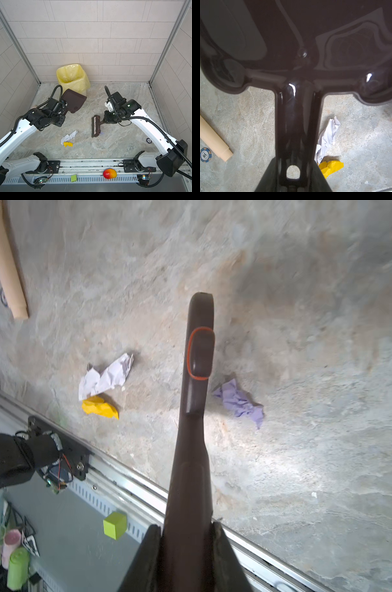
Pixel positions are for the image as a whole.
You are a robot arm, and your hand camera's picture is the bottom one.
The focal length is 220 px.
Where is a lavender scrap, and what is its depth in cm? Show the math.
Location: (240, 402)
Opposite edges: (222, 385), (261, 425)
Size in pixels = √((261 − 222)² + (425 − 385)²) = 56 px
Real size ≈ 6.8 cm
Distance = focal length × real size / size in pixels = 220 × 6.8 / 56 = 26.7 cm
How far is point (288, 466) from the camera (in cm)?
26.6
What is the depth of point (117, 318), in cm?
35.0
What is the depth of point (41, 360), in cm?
46.9
